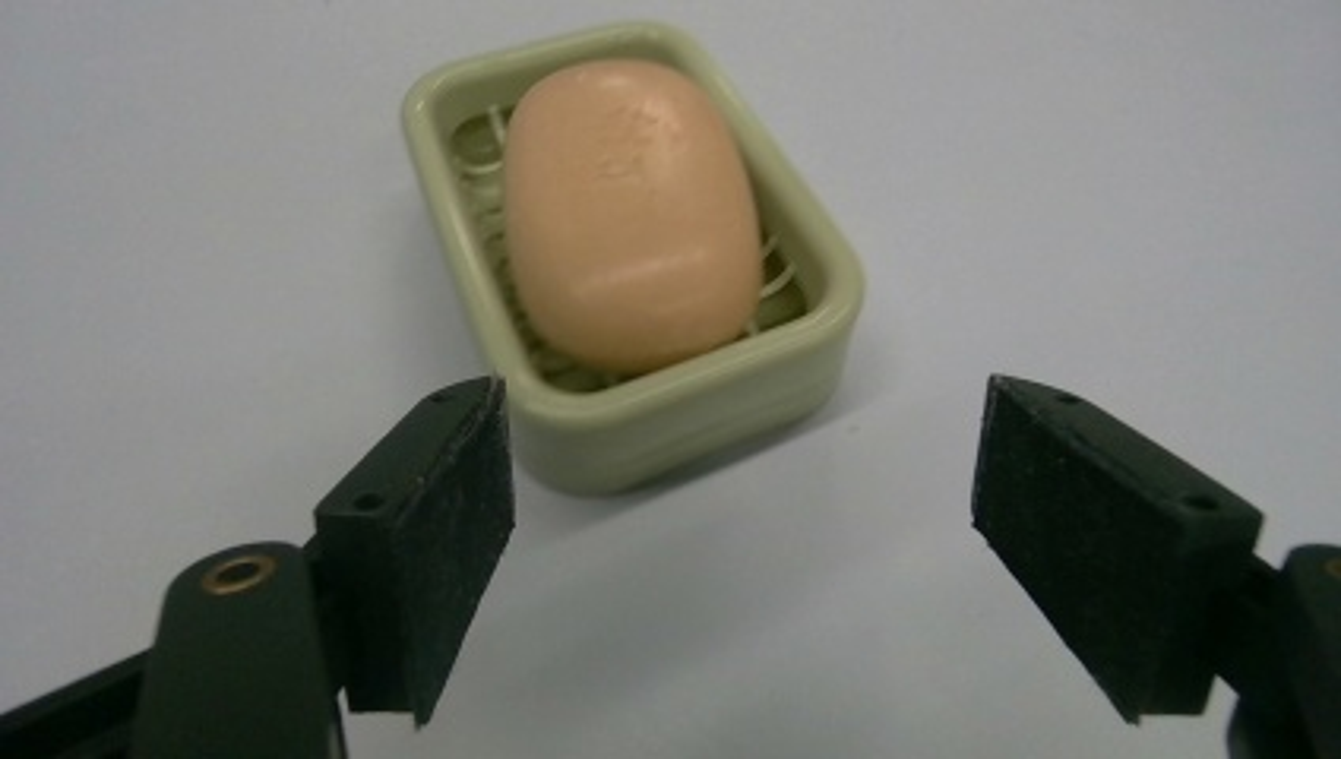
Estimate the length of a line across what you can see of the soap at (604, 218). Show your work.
Physical span ≈ 5.6 cm
Endpoints: (504, 232), (755, 199)
Apparent span = √((755 - 504)² + (232 - 199)²) = 253 px
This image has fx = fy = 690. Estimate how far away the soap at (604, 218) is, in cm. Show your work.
Depth = focal length × physical span / apparent span = 690 × 5.6 / 253 = 15.3 cm
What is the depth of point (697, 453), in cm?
15.8
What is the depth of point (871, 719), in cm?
13.5
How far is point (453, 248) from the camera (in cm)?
15.7
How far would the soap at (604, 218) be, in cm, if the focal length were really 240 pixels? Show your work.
Depth = focal length × physical span / apparent span = 240 × 5.6 / 253 = 5.3 cm
